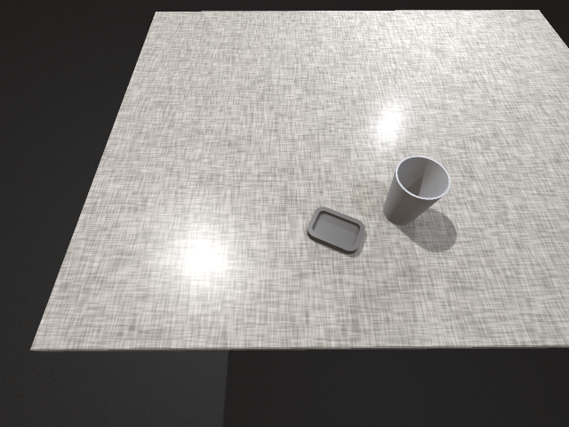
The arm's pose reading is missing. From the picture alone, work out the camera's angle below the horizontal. 61 degrees
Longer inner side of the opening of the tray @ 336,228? 3 inches
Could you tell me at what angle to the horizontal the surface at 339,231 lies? 0 degrees
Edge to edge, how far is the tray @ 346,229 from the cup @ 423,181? 2 inches
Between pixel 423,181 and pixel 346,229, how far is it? 6 inches
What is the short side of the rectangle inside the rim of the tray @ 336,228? 2 inches
